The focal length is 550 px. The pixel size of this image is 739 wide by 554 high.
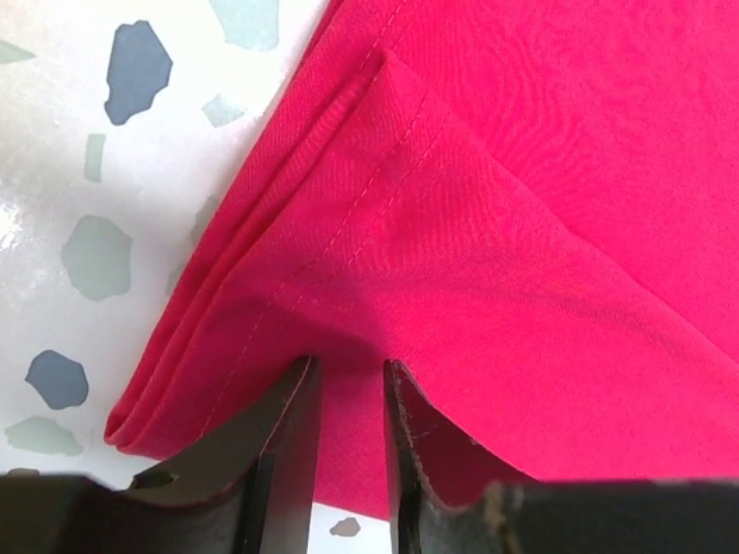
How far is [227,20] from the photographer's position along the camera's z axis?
121mm

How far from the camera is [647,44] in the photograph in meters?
0.16

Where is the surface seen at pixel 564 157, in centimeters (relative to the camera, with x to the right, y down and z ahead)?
(5.8, -3.6, 16.2)

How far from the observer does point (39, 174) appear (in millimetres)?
116

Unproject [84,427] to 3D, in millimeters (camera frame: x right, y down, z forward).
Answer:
(-70, 37, 135)

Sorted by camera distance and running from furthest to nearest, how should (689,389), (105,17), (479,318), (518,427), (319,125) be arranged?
1. (689,389)
2. (518,427)
3. (479,318)
4. (319,125)
5. (105,17)

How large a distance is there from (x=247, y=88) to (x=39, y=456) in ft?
0.33

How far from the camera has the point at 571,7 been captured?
148 millimetres

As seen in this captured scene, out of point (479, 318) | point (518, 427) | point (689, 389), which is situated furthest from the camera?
point (689, 389)

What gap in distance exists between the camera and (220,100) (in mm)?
125

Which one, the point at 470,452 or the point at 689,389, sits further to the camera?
the point at 689,389

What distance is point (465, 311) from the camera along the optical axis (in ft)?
0.55

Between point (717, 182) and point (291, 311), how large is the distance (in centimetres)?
15.4

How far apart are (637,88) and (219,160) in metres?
0.13

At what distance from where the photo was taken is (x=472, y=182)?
151mm

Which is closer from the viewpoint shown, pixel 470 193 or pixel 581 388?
pixel 470 193

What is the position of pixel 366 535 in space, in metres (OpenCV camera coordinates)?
(-0.001, 0.085, 0.177)

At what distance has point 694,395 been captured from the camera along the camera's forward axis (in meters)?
0.22

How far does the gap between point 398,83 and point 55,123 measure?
0.08m

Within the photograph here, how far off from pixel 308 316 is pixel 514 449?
0.10m

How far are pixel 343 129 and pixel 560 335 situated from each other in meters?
0.10

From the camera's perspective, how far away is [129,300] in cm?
13.0

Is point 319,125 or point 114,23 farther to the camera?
point 319,125
